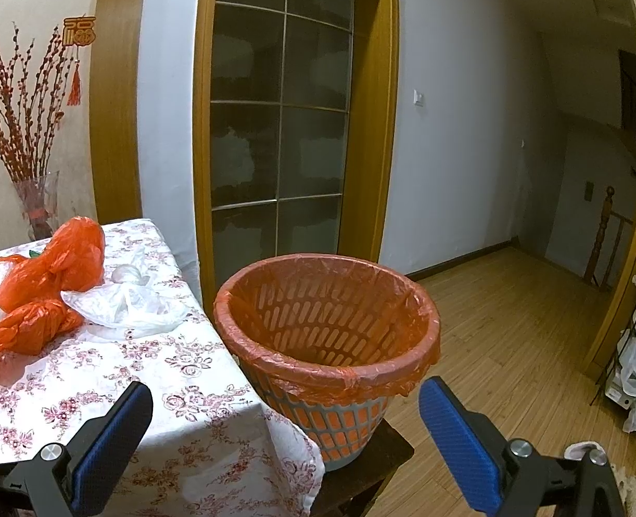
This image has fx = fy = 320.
Query: How far from the orange-lined basket @ (x=329, y=322) is pixel (x=41, y=371), in cm? Digits only.
Result: 45.0
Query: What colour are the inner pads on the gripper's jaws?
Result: Blue
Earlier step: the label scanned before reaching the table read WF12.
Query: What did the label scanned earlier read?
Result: WF12
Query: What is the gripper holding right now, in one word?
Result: Nothing
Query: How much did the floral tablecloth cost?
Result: The photo can't show that
Query: How far from the camera would you say the orange-lined basket @ (x=329, y=322) is, in cm? Digits only.
Result: 55.6
